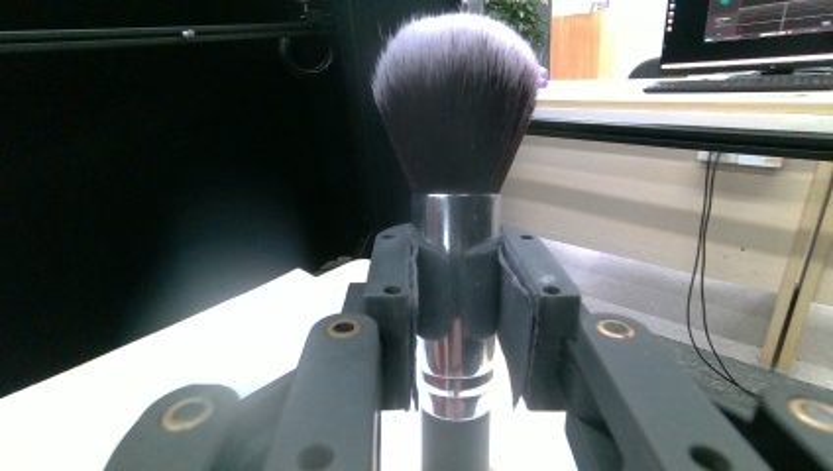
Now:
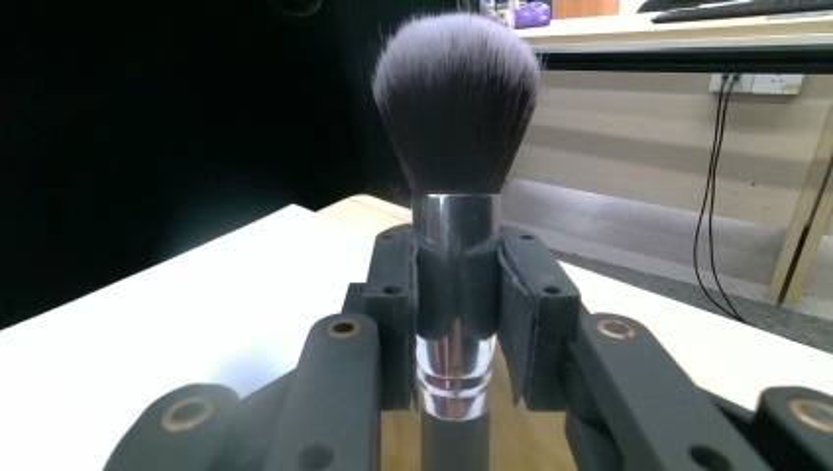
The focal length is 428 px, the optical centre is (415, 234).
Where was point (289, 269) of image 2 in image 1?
[293, 336]
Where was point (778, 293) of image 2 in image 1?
[772, 357]
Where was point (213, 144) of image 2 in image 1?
[220, 190]
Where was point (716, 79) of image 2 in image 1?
[703, 151]
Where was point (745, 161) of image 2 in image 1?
[734, 227]
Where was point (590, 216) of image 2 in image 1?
[585, 270]
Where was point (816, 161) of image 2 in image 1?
[801, 231]
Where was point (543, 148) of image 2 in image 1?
[540, 203]
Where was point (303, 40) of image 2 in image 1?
[313, 94]
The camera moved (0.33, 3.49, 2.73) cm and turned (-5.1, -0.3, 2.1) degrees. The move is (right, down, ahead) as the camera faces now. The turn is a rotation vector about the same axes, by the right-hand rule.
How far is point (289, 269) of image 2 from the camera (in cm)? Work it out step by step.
In image 1: (293, 336)
Lens distortion: small
With the camera's turn undone = (293, 336) rotated by (5.1, 0.3, -2.1) degrees = (301, 301)
Shift in y = 301 − 269 = 32 px
Pixels from centre = 301 − 234 = 67 px
Depth = (focal length × move down − pixels from centre × move ahead) ÷ shift = (428 × 3.49 − 67 × 2.73) ÷ 32 = (1493.72 − 182.91) ÷ 32 = 1310.81 ÷ 32 = 41.0 cm
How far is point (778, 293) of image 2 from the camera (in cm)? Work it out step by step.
In image 1: (772, 357)
Lens distortion: small
With the camera's turn undone = (772, 357) rotated by (5.1, 0.3, -2.1) degrees = (772, 304)
Shift in y = 304 − 293 = 11 px
Pixels from centre = 304 − 234 = 70 px
Depth = (focal length × move down − pixels from centre × move ahead) ÷ shift = (428 × 3.49 − 70 × 2.73) ÷ 11 = (1493.72 − 191.1) ÷ 11 = 1302.62 ÷ 11 = 118.4 cm
